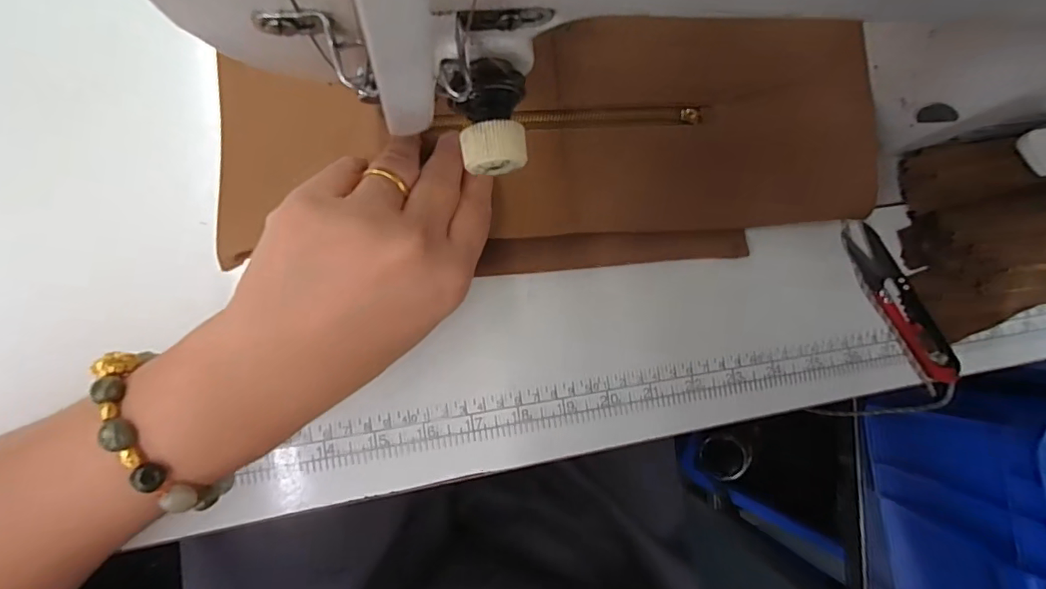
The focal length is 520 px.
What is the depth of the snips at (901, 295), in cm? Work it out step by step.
Opposite edges: (844, 221), (951, 384)
True size ~ 11.7 cm
Apparent size = sqrt((951 - 844)**2 + (384 - 221)**2) = 195 px
Depth = focal length * true size / apparent size = 520 * 11.7 / 195 = 31.2 cm
